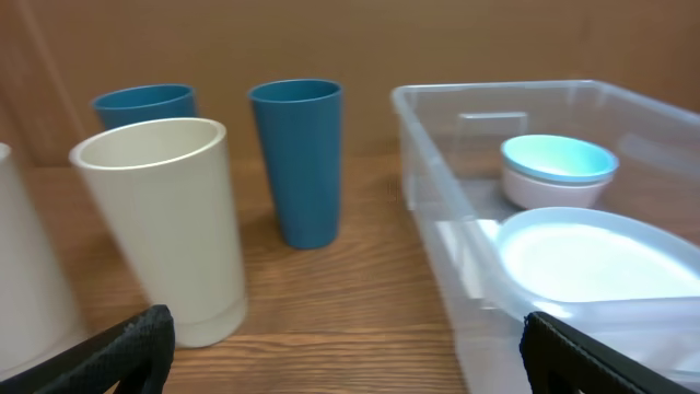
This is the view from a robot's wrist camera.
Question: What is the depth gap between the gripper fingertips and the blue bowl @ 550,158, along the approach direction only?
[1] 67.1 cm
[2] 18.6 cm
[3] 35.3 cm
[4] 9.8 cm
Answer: [3]

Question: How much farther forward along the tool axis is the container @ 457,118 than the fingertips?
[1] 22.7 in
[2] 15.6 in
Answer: [2]

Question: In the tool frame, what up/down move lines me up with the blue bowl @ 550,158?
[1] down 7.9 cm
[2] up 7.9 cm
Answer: [1]

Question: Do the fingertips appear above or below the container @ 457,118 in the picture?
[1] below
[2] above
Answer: [1]

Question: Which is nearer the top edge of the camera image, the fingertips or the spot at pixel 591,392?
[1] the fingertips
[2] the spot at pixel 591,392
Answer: [1]

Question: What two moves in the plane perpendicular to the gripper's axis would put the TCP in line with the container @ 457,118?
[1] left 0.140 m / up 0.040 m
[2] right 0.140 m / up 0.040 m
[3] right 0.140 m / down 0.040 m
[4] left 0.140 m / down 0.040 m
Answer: [3]

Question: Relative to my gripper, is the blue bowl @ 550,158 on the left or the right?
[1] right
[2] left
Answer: [1]

